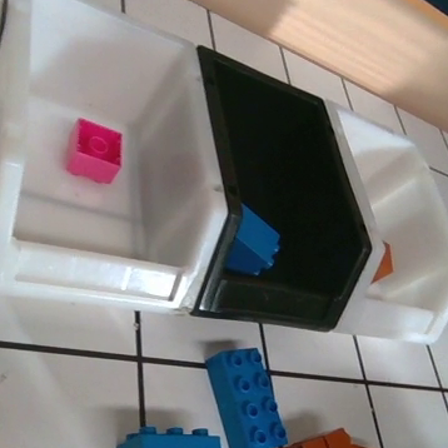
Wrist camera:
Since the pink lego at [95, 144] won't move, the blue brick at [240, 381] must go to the left in the image to meet it.
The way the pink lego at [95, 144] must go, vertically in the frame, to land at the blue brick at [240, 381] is down.
